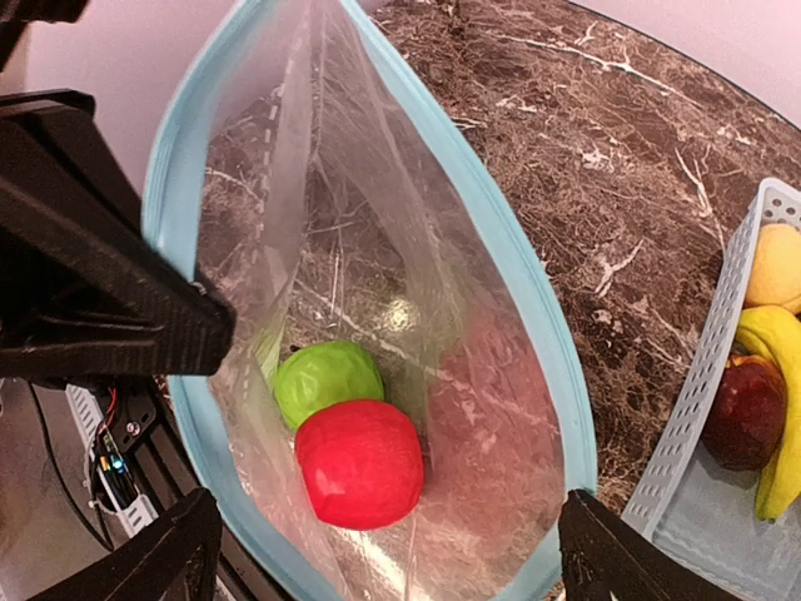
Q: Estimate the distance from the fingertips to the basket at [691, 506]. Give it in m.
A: 0.288
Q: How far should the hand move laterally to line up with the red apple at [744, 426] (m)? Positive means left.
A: -0.226
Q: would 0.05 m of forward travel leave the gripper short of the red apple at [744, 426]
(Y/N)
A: Y
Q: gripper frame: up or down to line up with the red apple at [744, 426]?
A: down
